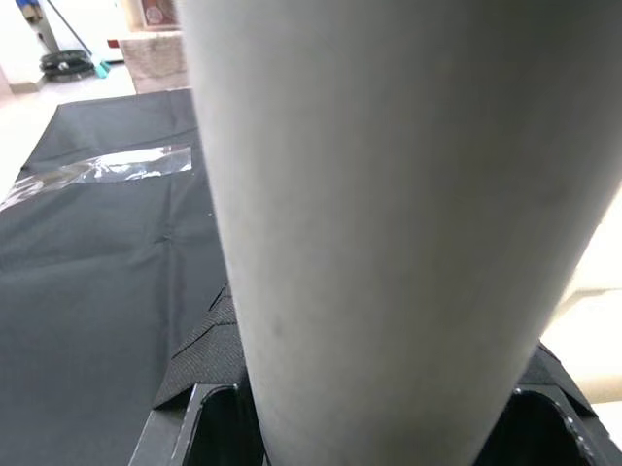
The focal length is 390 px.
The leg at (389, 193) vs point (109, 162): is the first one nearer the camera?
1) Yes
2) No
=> 1)
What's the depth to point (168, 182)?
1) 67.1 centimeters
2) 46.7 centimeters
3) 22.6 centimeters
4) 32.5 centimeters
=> 4)
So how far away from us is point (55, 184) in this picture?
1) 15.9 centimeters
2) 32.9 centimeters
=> 2)
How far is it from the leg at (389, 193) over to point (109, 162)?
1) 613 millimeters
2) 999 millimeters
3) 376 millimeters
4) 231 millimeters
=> 3)
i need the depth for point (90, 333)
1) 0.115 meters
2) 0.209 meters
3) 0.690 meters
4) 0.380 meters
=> 2)
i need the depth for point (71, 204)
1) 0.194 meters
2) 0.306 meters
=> 2)
